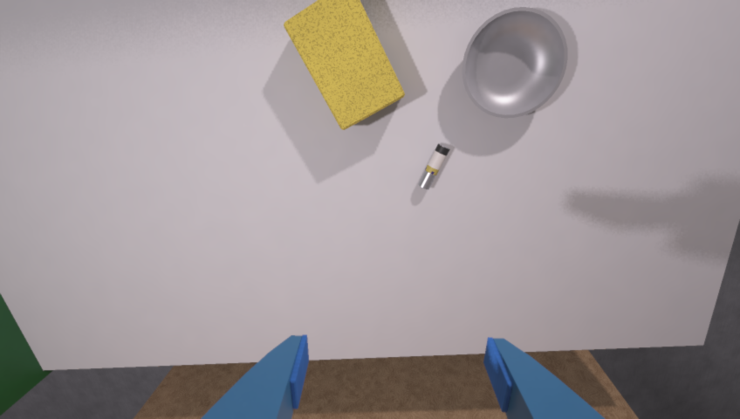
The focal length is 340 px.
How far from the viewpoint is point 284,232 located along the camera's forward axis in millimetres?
426

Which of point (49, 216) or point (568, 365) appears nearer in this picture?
point (49, 216)

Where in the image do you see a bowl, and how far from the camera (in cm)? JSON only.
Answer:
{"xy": [515, 62], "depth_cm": 34.1}

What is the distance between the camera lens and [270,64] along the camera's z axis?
35.8 centimetres

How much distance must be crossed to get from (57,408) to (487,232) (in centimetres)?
226.6

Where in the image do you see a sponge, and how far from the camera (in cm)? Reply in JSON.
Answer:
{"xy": [345, 59], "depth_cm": 31.6}

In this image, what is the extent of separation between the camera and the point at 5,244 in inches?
17.93

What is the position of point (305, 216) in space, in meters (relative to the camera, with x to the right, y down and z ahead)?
(-0.078, 0.008, 0.416)

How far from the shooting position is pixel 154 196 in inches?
16.48

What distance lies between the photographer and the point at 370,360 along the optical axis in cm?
80.1

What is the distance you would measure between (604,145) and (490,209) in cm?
13.3

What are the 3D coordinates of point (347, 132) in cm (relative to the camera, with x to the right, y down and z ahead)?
(-2.4, -8.5, 37.8)

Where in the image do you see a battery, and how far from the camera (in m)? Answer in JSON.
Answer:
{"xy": [434, 166], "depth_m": 0.371}

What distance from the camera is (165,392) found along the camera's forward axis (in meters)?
0.776

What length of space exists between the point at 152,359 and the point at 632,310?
66.7 centimetres

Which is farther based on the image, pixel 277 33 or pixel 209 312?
pixel 209 312

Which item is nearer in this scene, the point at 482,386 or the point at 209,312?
the point at 209,312

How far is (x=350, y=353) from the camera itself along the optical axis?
1.595 ft

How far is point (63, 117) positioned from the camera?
1.282 ft

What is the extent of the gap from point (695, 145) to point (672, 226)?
0.305 ft
